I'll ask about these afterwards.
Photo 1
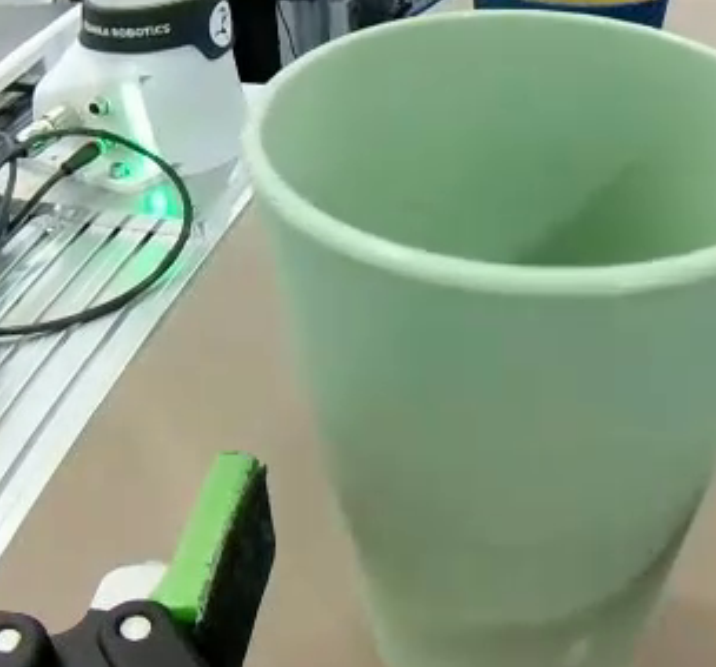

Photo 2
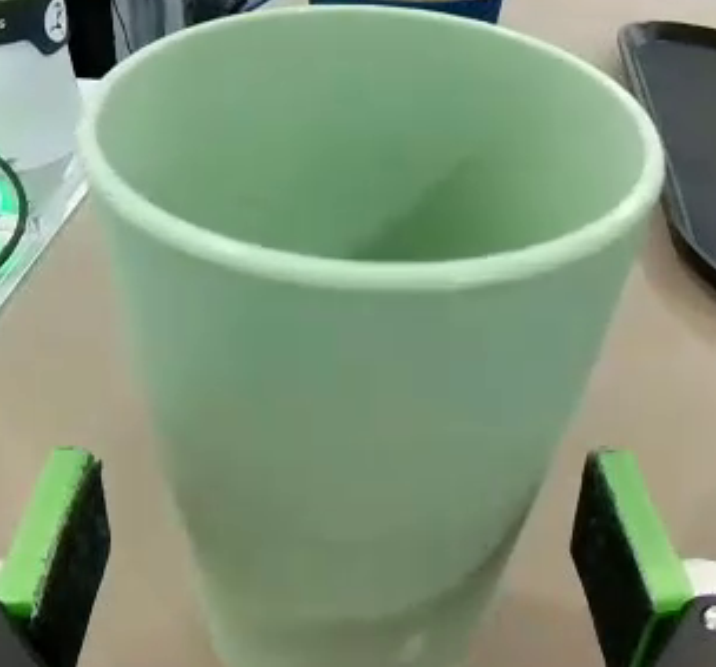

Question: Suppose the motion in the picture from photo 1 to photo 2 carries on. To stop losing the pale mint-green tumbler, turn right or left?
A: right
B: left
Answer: B

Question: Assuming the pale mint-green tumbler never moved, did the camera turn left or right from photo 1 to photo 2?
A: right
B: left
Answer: A

